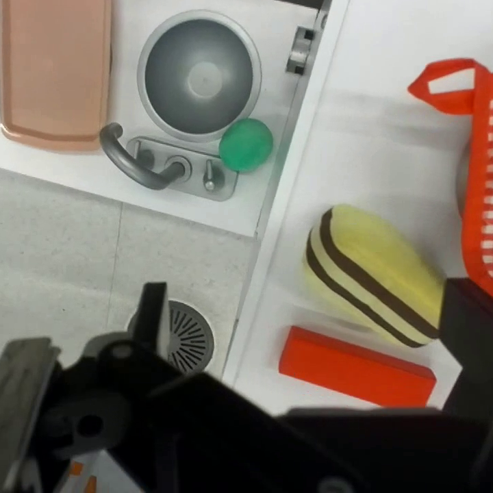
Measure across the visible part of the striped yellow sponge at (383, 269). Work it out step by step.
Physical size ≈ 5.2 cm
Edges: (352, 318), (404, 238)
Apparent size = √((404 − 352)² + (318 − 238)²) = 95 px
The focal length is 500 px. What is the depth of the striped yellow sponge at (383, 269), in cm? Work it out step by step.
Depth = focal length × physical size / apparent size = 500 × 5.2 / 95 = 27.4 cm
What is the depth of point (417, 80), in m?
0.22
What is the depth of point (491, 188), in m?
0.23
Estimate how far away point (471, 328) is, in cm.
14.3
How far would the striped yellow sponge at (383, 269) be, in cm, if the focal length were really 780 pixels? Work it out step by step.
Depth = focal length × physical size / apparent size = 780 × 5.2 / 95 = 42.7 cm
